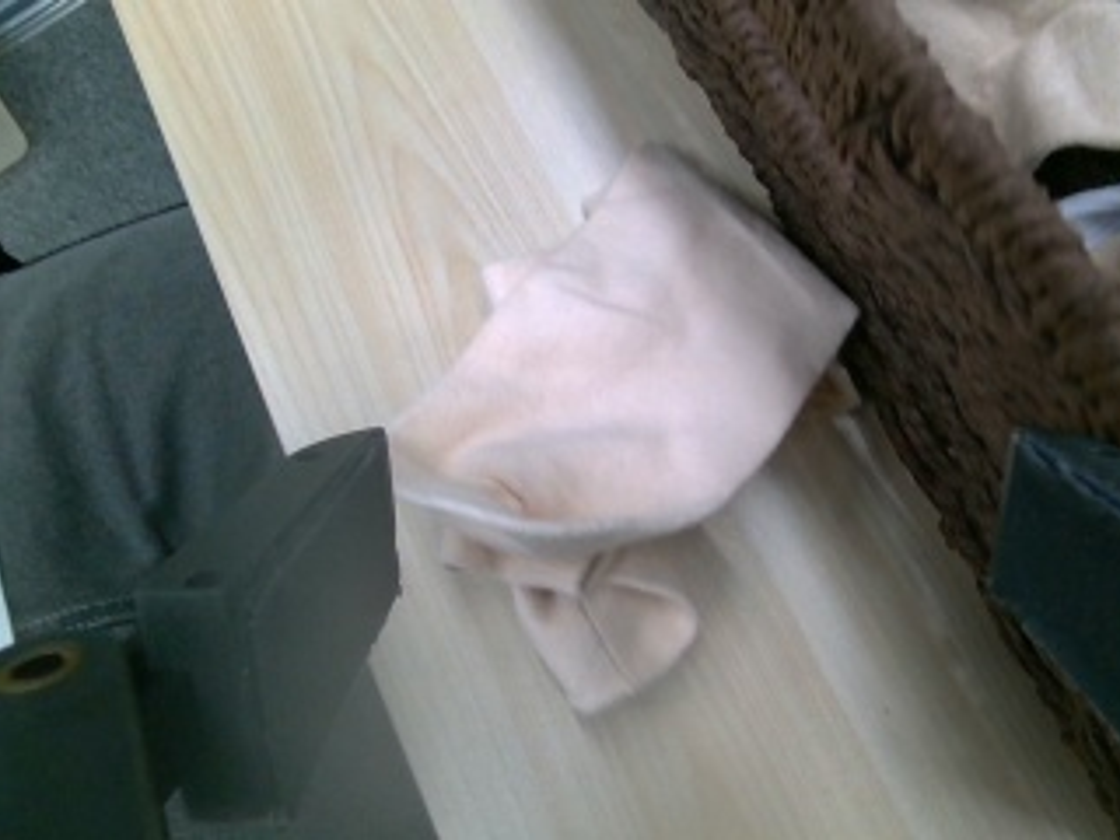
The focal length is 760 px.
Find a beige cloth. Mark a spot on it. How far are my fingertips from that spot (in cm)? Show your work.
Where the fingertips would meet: pixel (685, 463), depth ≈ 11.2 cm
Beige cloth: pixel (607, 411), depth ≈ 18.6 cm
Forward = object depth - fingertip depth = 18.6 - 11.2 = 7.4 cm
Right of the fingertips ≈ -1.3 cm
Down from the fingertips ≈ -0.8 cm
Distance = √(forward² + right² + down²) = √(7.4² + (-1.3)² + (-0.8)²) = 7.6 cm
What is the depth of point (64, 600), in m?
0.31
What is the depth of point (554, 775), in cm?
19.7
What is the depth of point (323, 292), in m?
0.24
